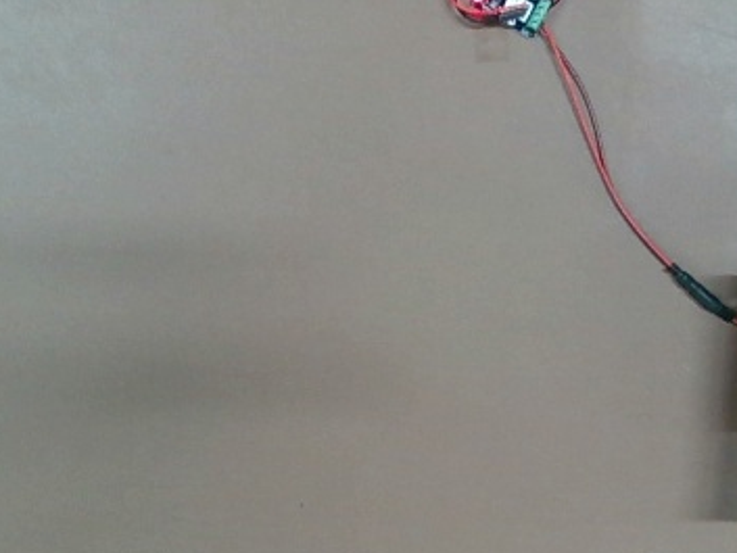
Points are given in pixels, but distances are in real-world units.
How far is it from the spot at pixel (439, 132) over to the spot at pixel (644, 199)?
=> 15.1 centimetres
How much further from the lens than the spot at pixel (573, 34) is the spot at pixel (109, 506)?
=> 10.1 centimetres
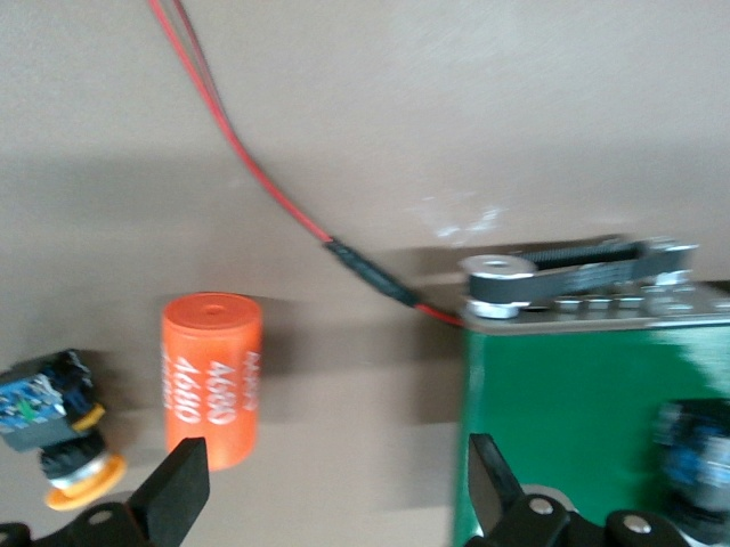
How far is it from the spot at pixel (688, 22) over to the spot at pixel (704, 57)?
=> 2.0 centimetres
How much further from the lens than the spot at pixel (665, 302) is the spot at pixel (707, 199)?
=> 4.1 centimetres
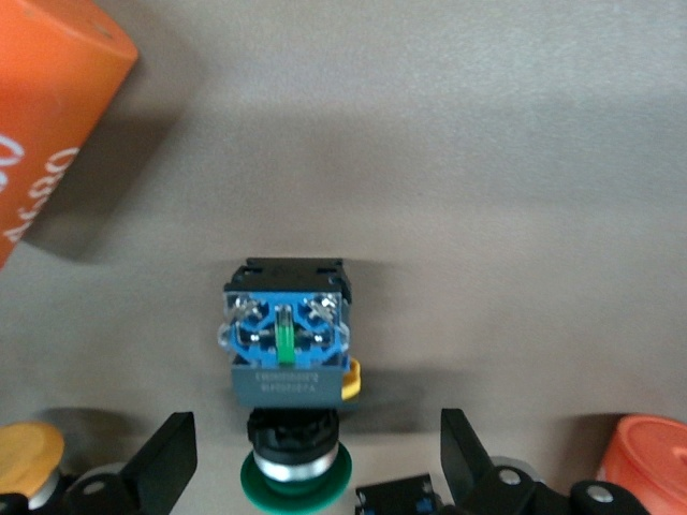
How far is it from the spot at pixel (410, 185) over to the spot at pixel (641, 308)?
=> 9.4 centimetres
How much further from the lens than the spot at pixel (546, 129) is the spot at pixel (641, 308)?
=> 2.0 centimetres
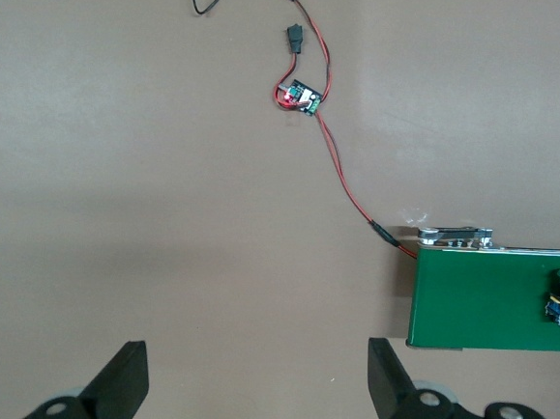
How far is it from the spot at pixel (280, 115) over to the spot at pixel (221, 178)?
=> 12.9 centimetres
